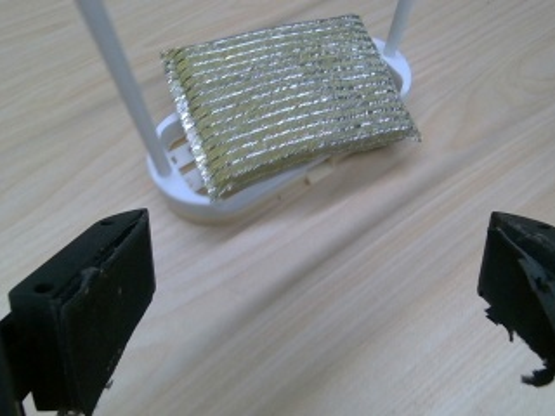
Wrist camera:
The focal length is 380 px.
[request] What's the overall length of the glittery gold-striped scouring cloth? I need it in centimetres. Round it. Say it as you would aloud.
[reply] Twelve centimetres
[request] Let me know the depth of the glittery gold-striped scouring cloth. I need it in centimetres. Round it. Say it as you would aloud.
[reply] Twenty centimetres
